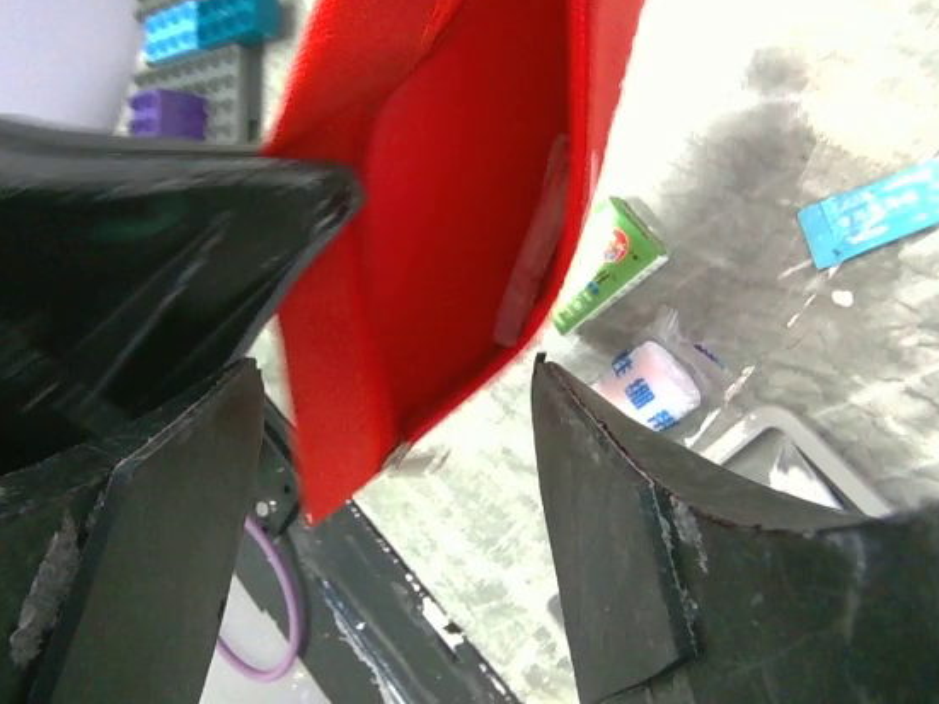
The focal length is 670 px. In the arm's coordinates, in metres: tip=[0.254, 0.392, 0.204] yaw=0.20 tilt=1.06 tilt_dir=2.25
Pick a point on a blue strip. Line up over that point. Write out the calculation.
Blue strip: at (909, 201)
Going straight down, the gripper lands at: (483, 362)
Gap right in the picture ≈ 0.082 m
Gap up in the picture ≈ 0.051 m
Picture right, in the arm's axes = (cos(yaw), sin(yaw)) = (cos(0.20), sin(0.20)) = (0.980, 0.199)
Picture up, in the arm's axes = (-sin(yaw), cos(yaw)) = (-0.199, 0.980)
Move = gap right * picture right + gap up * picture up = 0.082 * (0.980, 0.199) + 0.051 * (-0.199, 0.980) = (0.070, 0.066) m
Goal = tip + move = (0.254, 0.392) + (0.070, 0.066) = (0.324, 0.458) m
Length of the move = sqrt(0.070^2 + 0.066^2) = 0.096 m
Lined up already (within 0.02 m)? 0.096 >= 0.02, so no
